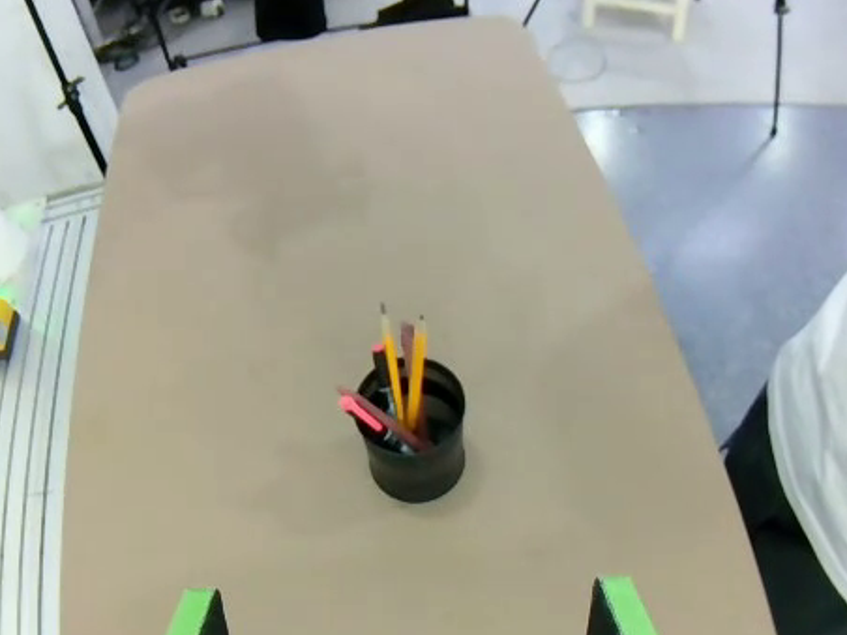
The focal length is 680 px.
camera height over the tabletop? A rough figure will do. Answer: Approx. 0.53 m.
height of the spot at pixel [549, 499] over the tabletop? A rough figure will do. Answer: Approx. 0.00 m.
